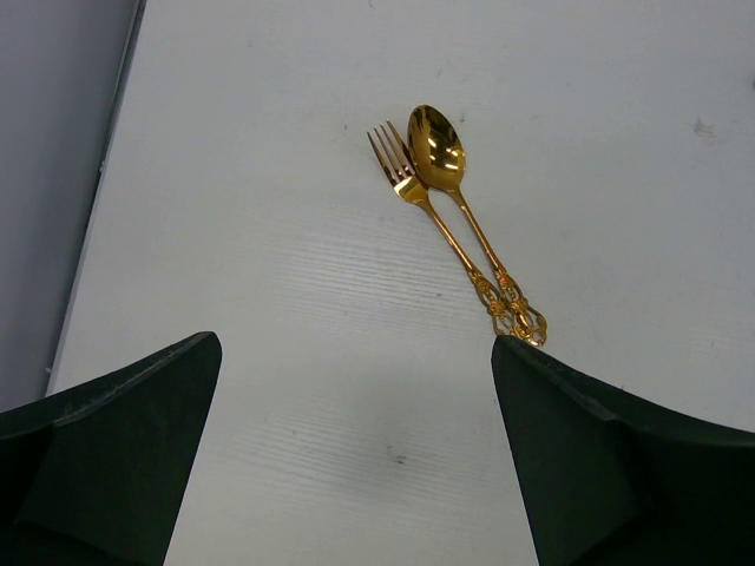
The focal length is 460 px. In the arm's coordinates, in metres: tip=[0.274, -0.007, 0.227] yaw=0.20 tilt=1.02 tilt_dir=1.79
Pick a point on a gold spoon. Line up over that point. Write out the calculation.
Gold spoon: pixel (437, 152)
Going straight down, the gripper lands at: (371, 349)
Offset right in the image ≈ 0.048 m
Offset up in the image ≈ 0.147 m
Image right, in the arm's axes = (cos(yaw), sin(yaw)) = (cos(0.20), sin(0.20)) = (0.980, 0.199)
Image up, in the arm's axes = (-sin(yaw), cos(yaw)) = (-0.199, 0.980)
Move = offset right × image right + offset up × image up = 0.048 × (0.980, 0.199) + 0.147 × (-0.199, 0.980) = (0.018, 0.154) m
Target = tip + move = (0.274, -0.007) + (0.018, 0.154) = (0.292, 0.147) m
Distance to move = √(0.018² + 0.154²) = 0.155 m
Lined up before the move (within 0.02 m)? 0.155 ≥ 0.02, so no
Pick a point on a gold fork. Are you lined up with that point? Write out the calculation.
Gold fork: pixel (405, 182)
Going straight down, the gripper lands at: (371, 349)
Offset right in the image ≈ 0.026 m
Offset up in the image ≈ 0.132 m
Image right, in the arm's axes = (cos(yaw), sin(yaw)) = (cos(0.20), sin(0.20)) = (0.980, 0.199)
Image up, in the arm's axes = (-sin(yaw), cos(yaw)) = (-0.199, 0.980)
Move = offset right × image right + offset up × image up = 0.026 × (0.980, 0.199) + 0.132 × (-0.199, 0.980) = (-0.001, 0.135) m
Target = tip + move = (0.274, -0.007) + (-0.001, 0.135) = (0.273, 0.128) m
Distance to move = √((-0.001)² + 0.135²) = 0.135 m
Lined up (within 0.02 m)? 0.135 ≥ 0.02, so no
